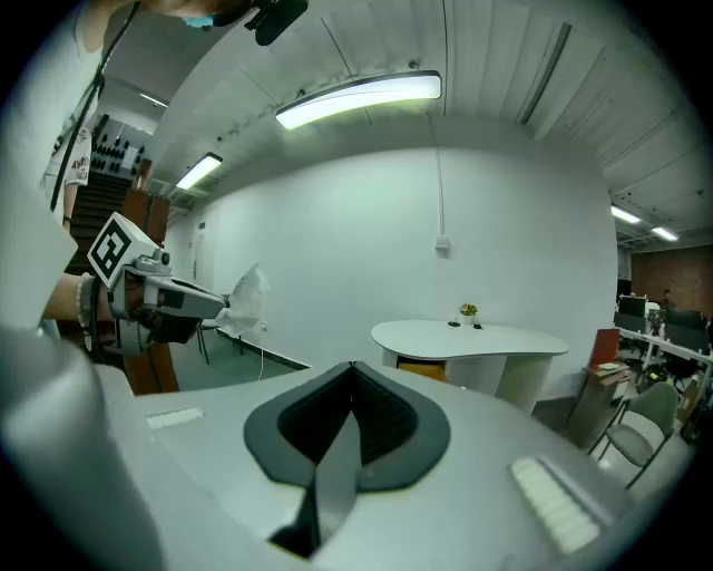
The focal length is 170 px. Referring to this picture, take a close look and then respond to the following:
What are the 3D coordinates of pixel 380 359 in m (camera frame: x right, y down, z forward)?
(0.211, 0.653, 1.317)

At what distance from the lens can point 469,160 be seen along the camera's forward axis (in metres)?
1.033

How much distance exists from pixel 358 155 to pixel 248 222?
150.6 centimetres

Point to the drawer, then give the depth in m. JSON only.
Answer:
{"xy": [422, 368], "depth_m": 0.773}

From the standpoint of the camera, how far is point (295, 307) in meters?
1.599

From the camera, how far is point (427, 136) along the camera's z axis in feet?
3.734

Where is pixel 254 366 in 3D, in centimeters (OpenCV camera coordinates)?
(-111.2, 94.8, 159.8)

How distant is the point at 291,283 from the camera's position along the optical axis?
160.9 cm

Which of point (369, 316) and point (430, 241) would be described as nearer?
point (430, 241)

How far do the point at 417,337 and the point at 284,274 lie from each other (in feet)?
4.468

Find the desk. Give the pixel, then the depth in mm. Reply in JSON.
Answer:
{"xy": [490, 334], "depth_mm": 831}

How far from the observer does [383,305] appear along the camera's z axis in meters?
1.300

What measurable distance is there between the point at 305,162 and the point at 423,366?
81.59 inches

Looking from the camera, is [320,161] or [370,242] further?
[320,161]

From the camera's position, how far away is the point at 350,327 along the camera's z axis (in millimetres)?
1400

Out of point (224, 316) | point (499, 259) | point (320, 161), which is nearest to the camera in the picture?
point (224, 316)

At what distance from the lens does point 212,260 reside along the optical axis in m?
2.210

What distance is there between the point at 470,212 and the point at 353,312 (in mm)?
1207

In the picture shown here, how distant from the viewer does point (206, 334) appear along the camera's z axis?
2.161 metres
